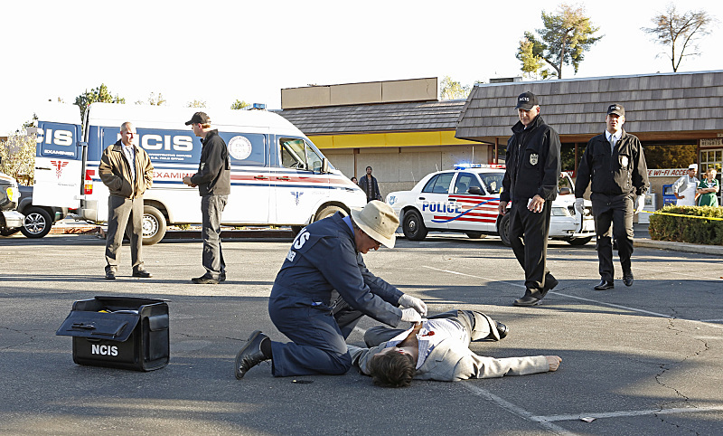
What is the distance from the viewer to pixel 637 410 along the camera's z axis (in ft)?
13.5

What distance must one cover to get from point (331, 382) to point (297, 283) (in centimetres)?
65

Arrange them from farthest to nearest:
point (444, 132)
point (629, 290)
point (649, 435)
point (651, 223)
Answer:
point (444, 132)
point (651, 223)
point (629, 290)
point (649, 435)

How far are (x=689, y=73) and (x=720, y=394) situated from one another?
725 inches

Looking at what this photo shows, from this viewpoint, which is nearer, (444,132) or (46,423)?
(46,423)

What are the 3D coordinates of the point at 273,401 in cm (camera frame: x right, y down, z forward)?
(-49, 103, 429)

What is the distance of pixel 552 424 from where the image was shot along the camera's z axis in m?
3.88

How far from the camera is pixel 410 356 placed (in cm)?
452

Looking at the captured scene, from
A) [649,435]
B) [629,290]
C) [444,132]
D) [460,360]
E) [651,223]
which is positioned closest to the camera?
[649,435]

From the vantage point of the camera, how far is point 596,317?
7.08 m

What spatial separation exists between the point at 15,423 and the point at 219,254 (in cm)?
558

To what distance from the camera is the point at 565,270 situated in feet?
36.8

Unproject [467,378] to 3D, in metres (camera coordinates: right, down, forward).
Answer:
(0.66, 1.00, 4.75)

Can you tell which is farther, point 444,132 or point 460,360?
point 444,132

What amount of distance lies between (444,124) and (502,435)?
2374cm

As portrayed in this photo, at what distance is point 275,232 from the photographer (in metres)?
18.2

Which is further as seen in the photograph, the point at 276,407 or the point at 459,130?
the point at 459,130

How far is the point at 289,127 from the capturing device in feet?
53.2

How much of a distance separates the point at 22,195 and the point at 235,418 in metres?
14.8

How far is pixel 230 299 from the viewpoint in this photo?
7910 mm

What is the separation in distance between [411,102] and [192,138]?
15.2m

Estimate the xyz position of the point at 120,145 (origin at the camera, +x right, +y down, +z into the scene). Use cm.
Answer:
(-304, -92, 962)

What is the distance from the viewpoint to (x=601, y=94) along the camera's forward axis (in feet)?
71.3
